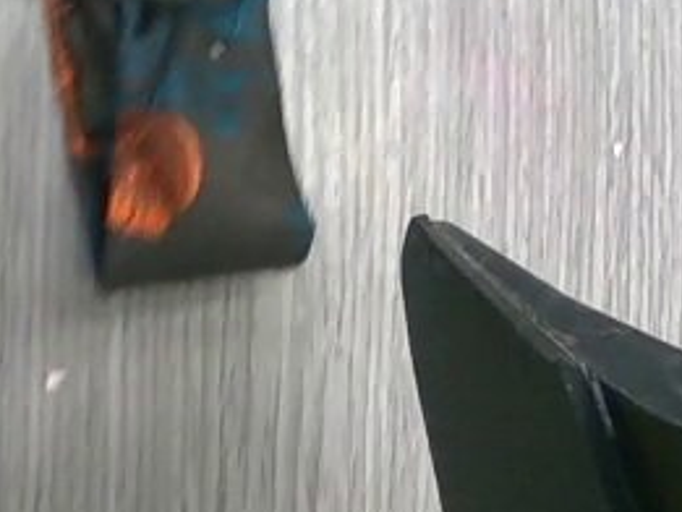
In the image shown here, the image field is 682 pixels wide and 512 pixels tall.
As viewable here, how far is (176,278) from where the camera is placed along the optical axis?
18.8cm

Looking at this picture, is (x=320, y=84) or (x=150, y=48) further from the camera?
(x=320, y=84)

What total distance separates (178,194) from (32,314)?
4.1cm

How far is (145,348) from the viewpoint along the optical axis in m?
0.200

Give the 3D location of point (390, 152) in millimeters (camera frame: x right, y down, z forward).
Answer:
(10, -21, 210)

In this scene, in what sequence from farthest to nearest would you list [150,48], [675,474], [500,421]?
[150,48] → [500,421] → [675,474]

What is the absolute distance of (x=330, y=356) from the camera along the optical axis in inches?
8.27

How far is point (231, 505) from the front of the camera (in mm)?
207

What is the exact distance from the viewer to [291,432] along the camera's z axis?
209 millimetres

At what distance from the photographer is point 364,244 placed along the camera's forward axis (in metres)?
0.210

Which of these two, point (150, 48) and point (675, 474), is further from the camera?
point (150, 48)

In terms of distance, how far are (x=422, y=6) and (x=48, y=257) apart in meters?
0.090

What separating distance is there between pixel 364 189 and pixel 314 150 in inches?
0.51

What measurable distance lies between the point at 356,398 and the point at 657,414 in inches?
5.20

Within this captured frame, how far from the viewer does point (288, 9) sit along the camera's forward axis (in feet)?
0.661

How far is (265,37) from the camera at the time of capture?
18.6 cm

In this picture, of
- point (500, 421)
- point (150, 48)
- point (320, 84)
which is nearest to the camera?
point (500, 421)

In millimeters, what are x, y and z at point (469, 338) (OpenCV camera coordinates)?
(14, 9, 123)

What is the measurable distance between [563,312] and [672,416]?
2.8 centimetres

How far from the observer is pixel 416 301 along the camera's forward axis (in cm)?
14.8

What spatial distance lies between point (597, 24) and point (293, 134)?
0.228ft

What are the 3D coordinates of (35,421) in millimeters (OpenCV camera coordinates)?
(-58, 32, 195)

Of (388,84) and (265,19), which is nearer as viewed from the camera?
(265,19)
